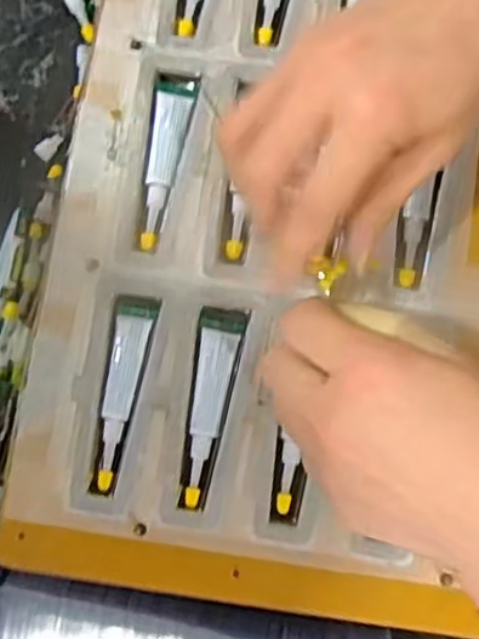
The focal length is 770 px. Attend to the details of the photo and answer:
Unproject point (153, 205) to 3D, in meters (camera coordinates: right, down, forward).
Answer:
(-0.042, -0.055, 0.376)

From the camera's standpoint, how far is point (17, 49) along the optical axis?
43.2cm

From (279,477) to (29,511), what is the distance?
113mm

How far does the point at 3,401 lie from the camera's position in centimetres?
38.6

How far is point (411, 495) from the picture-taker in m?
0.255

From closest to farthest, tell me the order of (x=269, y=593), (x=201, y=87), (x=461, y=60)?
(x=461, y=60), (x=269, y=593), (x=201, y=87)

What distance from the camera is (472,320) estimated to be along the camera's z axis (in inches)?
13.72

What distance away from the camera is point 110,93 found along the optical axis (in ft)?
1.259

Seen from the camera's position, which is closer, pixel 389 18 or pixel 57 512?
pixel 389 18

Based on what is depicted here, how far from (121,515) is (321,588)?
0.094m

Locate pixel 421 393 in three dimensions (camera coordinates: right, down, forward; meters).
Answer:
(0.061, 0.025, 0.256)

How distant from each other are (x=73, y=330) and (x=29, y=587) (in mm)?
117

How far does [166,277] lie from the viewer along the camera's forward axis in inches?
14.56

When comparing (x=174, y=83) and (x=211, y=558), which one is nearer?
(x=211, y=558)

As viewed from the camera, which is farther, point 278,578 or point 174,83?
point 174,83

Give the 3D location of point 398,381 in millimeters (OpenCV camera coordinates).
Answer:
(53, 21, 258)

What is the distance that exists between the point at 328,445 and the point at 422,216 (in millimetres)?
139

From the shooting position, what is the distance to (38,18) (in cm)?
43.4

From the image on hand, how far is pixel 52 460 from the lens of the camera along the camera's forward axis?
360mm

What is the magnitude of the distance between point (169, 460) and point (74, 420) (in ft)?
0.157

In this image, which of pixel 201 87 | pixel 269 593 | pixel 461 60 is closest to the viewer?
pixel 461 60

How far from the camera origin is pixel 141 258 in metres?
0.373

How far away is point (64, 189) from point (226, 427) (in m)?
0.137
